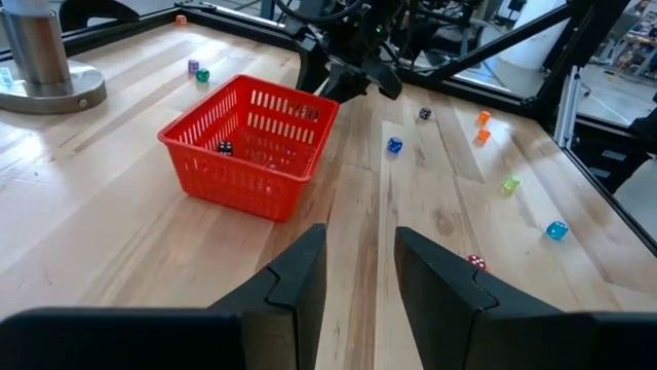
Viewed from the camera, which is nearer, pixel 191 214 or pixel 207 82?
pixel 191 214

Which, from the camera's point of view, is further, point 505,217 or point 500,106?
point 500,106

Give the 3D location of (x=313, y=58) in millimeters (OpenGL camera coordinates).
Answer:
(-22, 164, -420)

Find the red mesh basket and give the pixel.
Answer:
(254, 145)

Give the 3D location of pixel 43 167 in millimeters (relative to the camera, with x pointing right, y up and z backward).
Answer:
(-230, 17, -263)

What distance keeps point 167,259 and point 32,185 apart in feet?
0.414

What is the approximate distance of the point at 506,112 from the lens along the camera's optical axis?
65.9 cm

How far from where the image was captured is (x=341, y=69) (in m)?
0.393

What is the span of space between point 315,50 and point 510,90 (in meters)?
0.460

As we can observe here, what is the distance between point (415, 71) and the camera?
0.644 metres

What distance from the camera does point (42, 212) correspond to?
0.754 ft

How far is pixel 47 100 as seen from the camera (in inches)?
12.20

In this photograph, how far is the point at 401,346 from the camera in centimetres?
21.2

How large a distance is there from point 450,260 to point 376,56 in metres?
0.354

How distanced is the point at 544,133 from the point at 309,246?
0.678 m

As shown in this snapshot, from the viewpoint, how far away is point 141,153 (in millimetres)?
303

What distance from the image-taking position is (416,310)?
8.7 cm

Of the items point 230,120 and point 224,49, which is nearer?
point 230,120
